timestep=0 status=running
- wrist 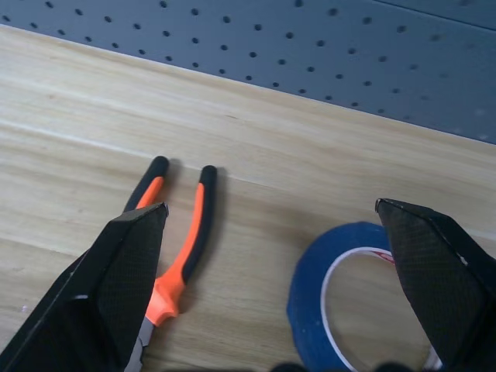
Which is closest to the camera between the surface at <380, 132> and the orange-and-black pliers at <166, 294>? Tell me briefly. The orange-and-black pliers at <166, 294>, by the look of it.
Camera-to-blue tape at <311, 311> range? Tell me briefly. About 16.3 cm.
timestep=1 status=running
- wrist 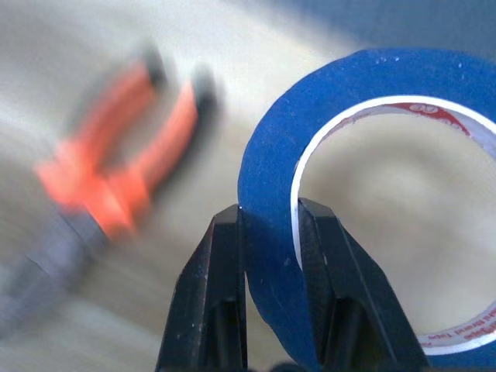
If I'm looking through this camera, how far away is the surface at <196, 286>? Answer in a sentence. That's 6.5 cm.
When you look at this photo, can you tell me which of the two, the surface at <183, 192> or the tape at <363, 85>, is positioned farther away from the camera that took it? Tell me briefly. The surface at <183, 192>, I'd say.
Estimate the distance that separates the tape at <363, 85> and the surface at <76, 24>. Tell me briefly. Somewhere around 17.8 cm.
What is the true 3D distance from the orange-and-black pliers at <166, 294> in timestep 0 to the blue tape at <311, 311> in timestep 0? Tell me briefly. About 7.7 cm, straight-line.
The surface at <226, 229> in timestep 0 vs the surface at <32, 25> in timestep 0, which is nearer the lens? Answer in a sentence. The surface at <226, 229> in timestep 0 sits closer.
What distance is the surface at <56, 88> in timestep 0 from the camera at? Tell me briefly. About 23.9 cm.
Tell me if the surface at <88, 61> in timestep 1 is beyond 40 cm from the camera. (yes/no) no
